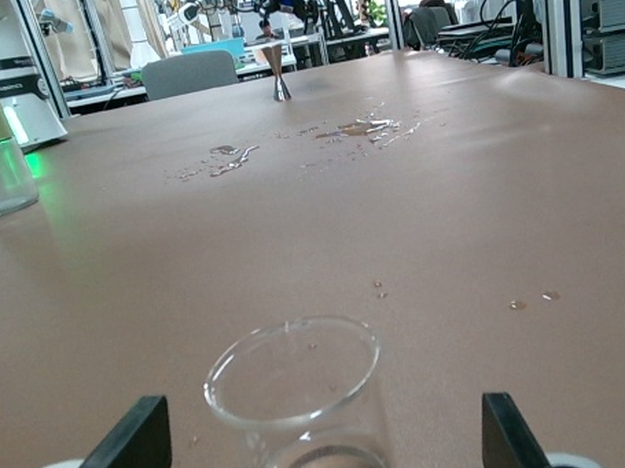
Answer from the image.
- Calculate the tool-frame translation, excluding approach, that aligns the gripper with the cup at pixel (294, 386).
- 19 millimetres left; 28 millimetres down
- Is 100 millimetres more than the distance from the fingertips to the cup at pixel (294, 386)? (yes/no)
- yes
